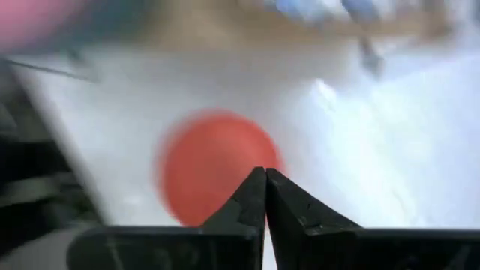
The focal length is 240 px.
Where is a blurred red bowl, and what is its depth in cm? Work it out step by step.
Location: (202, 172)
Endpoints: (161, 194), (259, 127)
Span in the image = sqrt((259 - 161)^2 + (194 - 127)^2) = 119 px
Real span ≈ 18.8 cm
Distance = focal length * real span / span in the image = 240 * 18.8 / 119 = 37.9 cm
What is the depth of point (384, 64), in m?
0.320
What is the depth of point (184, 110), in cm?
37.5
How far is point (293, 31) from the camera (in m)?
0.344
